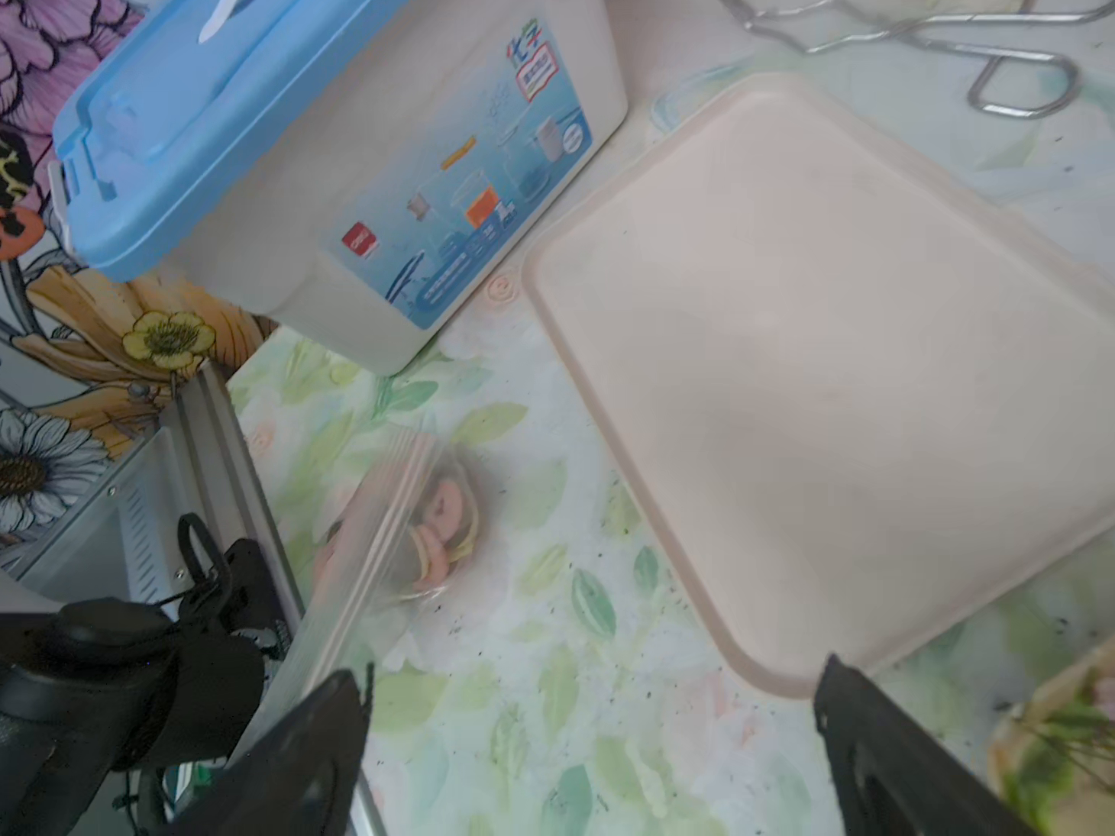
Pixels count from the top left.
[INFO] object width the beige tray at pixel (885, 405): 22.9 centimetres
